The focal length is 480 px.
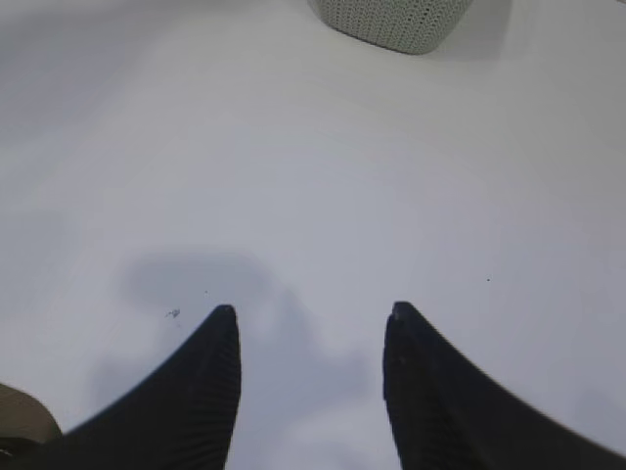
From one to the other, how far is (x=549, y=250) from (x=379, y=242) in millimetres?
134

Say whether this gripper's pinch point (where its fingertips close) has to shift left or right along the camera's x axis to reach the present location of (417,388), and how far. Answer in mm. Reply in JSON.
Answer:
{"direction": "right", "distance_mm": 21}

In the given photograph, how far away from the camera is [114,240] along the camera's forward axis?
33.0 cm

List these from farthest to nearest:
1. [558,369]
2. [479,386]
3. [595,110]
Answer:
[595,110], [558,369], [479,386]

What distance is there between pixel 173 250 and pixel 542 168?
30.8 cm

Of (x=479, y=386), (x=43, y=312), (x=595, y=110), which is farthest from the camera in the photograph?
(x=595, y=110)

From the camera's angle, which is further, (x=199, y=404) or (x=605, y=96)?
(x=605, y=96)

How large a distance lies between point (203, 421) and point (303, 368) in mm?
229

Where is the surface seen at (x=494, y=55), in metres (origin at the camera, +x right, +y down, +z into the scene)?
(0.174, -0.156, 0.469)

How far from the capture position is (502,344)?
33.2 centimetres

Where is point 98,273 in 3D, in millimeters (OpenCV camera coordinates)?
(-143, 38, 318)

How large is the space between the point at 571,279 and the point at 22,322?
0.379 m

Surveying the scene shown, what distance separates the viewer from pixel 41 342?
0.295 m

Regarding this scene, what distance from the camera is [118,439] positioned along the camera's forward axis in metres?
0.067

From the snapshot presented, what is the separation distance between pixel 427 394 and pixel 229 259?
0.859ft

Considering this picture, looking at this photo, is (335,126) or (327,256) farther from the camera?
(335,126)

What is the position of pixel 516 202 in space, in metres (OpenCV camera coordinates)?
(0.163, -0.011, 0.390)

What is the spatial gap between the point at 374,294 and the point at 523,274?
0.117m

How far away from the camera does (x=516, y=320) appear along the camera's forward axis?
0.342 m

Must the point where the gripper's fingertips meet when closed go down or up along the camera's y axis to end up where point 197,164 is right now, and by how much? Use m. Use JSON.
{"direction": "up", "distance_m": 0.065}

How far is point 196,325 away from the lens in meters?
0.311

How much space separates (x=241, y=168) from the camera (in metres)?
0.371

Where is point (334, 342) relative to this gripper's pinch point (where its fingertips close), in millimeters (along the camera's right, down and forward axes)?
(14, 58, 196)

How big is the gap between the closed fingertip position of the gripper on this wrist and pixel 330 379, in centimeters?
20.1

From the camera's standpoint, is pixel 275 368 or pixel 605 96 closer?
pixel 275 368

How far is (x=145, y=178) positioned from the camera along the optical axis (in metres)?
0.356

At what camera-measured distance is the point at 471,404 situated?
0.246 ft
